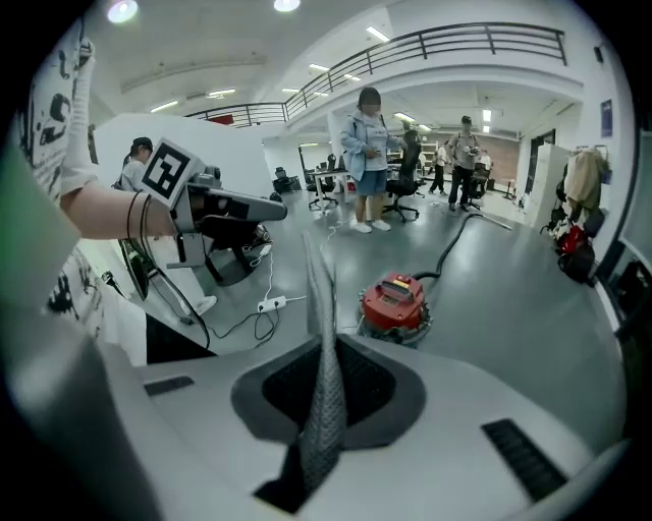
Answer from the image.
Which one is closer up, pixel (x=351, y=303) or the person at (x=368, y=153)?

Pixel (x=351, y=303)

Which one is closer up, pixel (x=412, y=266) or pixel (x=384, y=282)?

Pixel (x=384, y=282)

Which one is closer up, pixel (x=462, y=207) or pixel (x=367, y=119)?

Pixel (x=367, y=119)

